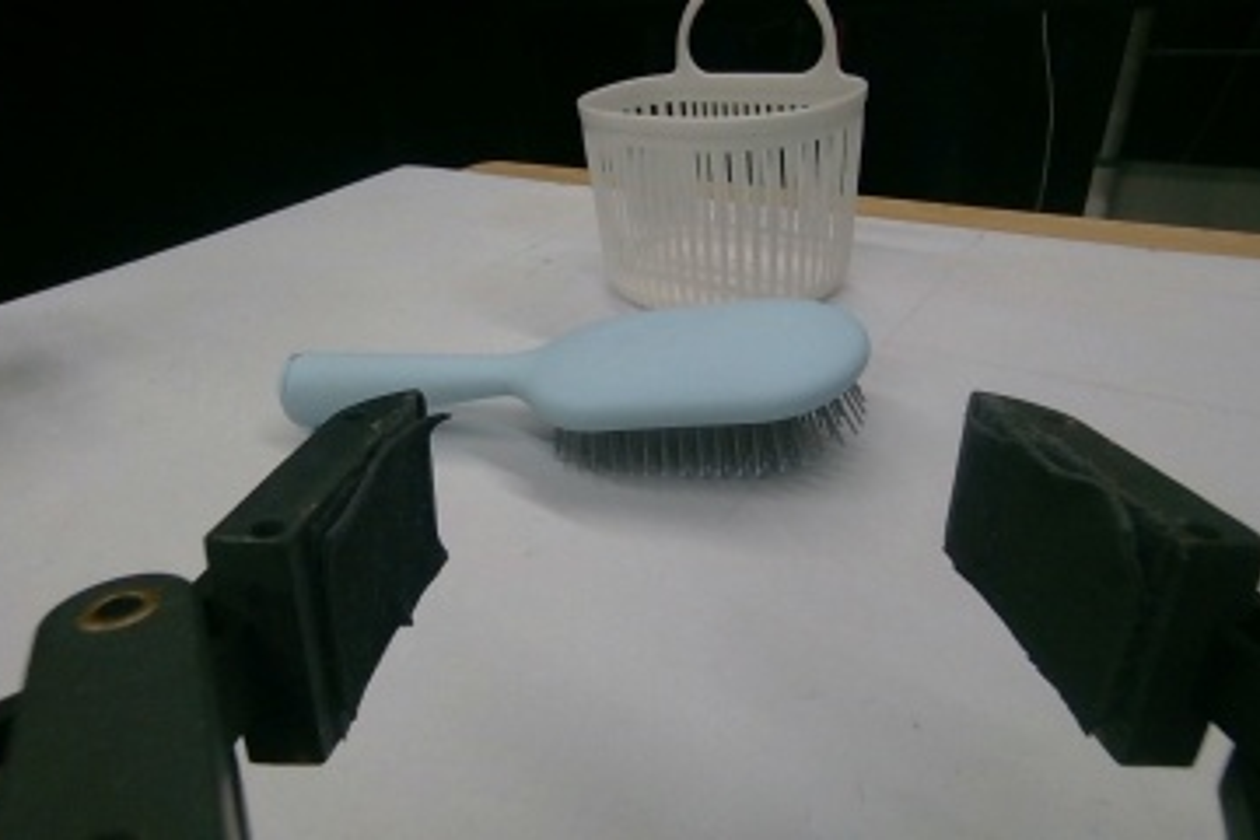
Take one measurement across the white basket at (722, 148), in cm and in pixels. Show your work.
Real span: about 11.9 cm
Edge pixels: (589, 159), (858, 142)
Apparent span = sqrt((858 - 589)^2 + (159 - 142)^2) = 270 px
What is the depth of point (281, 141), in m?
0.952
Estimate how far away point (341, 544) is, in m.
0.072
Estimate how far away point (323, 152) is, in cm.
100.7
